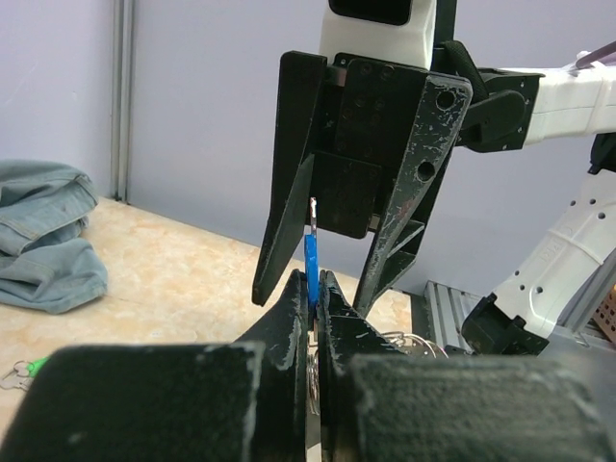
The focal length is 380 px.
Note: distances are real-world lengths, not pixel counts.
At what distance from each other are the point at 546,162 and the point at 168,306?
69.1 cm

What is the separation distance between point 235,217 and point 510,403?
2.739ft

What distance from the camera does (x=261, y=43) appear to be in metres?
0.704

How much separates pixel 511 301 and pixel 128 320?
0.490m

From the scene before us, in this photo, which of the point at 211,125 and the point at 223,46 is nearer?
the point at 223,46

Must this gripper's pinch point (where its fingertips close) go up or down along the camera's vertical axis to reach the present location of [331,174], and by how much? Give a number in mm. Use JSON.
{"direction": "up", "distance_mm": 50}

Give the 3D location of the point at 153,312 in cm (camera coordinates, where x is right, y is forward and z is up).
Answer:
(-22.7, 53.2, -11.5)

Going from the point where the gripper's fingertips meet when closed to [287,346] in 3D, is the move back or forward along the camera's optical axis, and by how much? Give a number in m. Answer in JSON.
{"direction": "back", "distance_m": 0.072}

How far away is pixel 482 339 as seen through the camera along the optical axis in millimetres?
460

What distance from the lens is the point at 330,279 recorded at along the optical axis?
13.3cm

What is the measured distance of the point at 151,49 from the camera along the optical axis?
750 mm

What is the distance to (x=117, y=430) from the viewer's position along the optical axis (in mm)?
30

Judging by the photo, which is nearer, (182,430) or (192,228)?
(182,430)

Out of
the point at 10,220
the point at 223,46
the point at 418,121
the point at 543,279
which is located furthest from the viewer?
the point at 223,46

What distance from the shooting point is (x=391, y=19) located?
7.10 inches

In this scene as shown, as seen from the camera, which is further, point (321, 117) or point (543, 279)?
point (543, 279)

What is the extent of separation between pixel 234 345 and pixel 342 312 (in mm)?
68

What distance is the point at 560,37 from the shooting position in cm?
59.6

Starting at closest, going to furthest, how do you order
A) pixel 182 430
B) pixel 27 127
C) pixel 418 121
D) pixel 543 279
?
pixel 182 430 < pixel 418 121 < pixel 543 279 < pixel 27 127

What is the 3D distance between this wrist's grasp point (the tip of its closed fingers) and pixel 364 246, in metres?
0.661

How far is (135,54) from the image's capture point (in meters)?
0.759

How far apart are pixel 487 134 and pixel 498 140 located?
1.6cm

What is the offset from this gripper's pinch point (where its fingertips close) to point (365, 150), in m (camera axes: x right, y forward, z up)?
(0.026, 0.048, 0.062)

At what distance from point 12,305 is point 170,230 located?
12.11 inches

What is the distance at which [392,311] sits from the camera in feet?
2.230

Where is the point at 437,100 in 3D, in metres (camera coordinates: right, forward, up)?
(0.057, 0.171, 0.060)

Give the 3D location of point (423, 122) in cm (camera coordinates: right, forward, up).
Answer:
(5.1, 17.2, 5.0)
